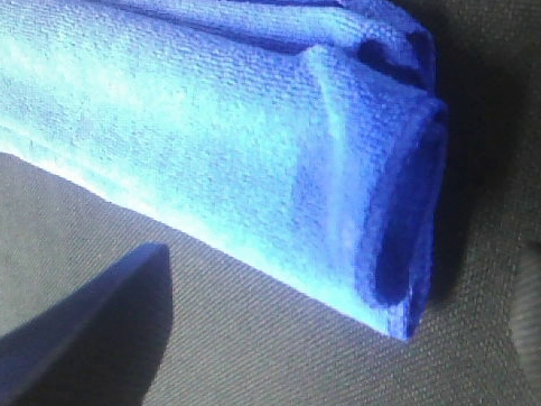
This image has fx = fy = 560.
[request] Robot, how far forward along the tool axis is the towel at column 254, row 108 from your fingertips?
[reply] Approximately 0.031 m.
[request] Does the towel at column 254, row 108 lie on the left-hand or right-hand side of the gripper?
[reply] My answer: left.
